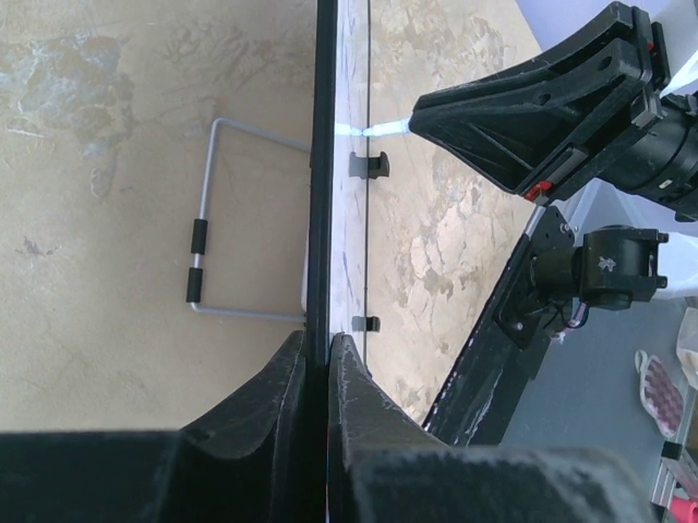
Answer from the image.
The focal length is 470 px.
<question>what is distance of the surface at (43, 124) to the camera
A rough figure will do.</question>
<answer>30 cm</answer>
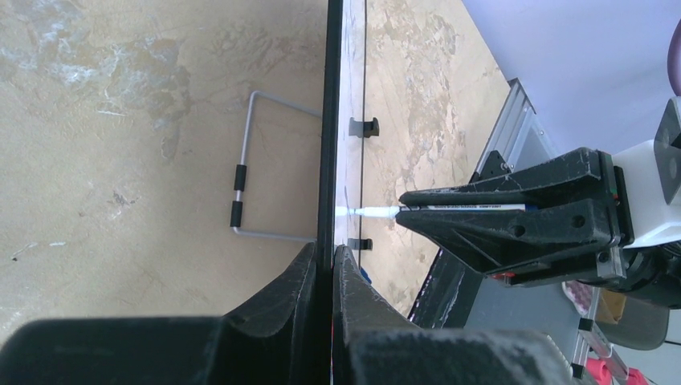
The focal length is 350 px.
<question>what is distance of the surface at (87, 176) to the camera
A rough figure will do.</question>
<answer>28 cm</answer>
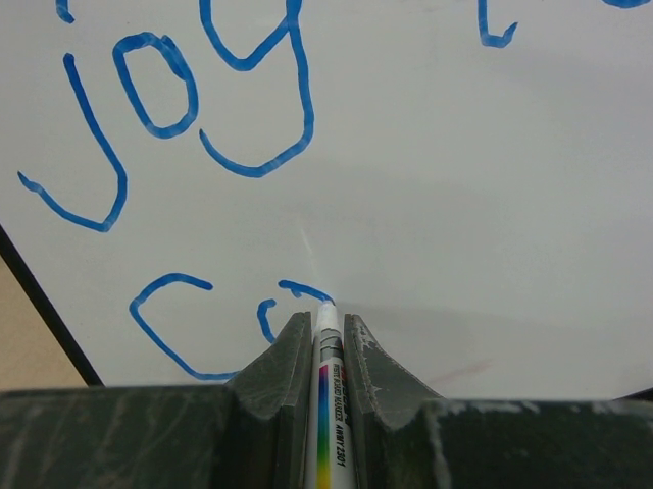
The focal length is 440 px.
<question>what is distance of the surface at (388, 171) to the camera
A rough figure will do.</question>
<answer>17 cm</answer>
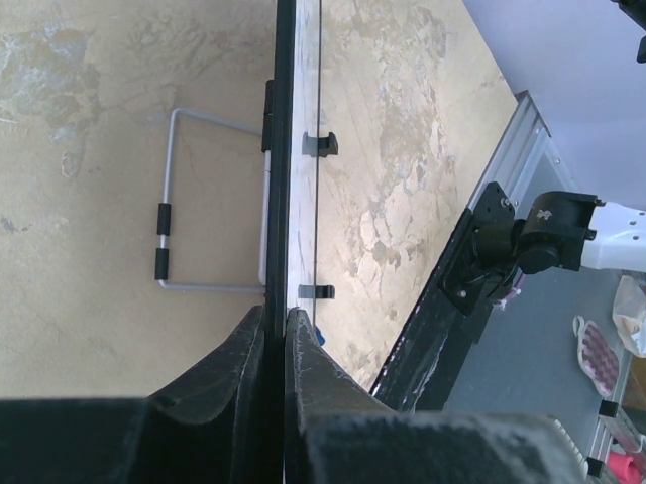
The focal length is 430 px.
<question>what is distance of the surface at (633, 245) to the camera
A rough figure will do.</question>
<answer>46 cm</answer>
